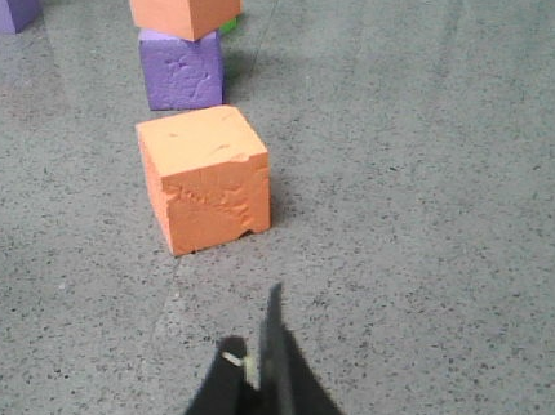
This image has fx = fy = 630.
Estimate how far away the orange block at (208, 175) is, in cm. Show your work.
True size ≈ 8.2 cm
Edges: (194, 110), (224, 242)
Size in the image = √((224 − 194)² + (242 − 110)²) = 135 px
Depth = focal length × true size ÷ size in the image = 630 × 8.2 ÷ 135 = 38.3 cm
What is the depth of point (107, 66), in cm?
57.4
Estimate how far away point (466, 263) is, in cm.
36.1
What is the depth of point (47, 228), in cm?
40.2
